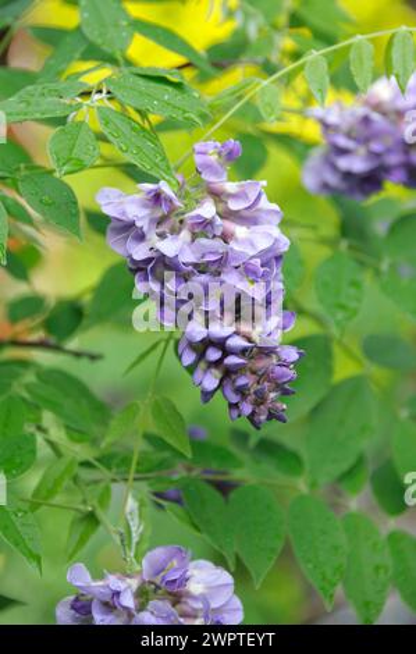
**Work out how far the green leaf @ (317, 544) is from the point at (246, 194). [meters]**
0.155m.

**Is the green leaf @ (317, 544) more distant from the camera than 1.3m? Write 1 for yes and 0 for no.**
0

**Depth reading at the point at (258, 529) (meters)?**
0.608m.

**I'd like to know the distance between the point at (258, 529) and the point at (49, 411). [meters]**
0.094m.

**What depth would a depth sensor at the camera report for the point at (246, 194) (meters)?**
0.518m.

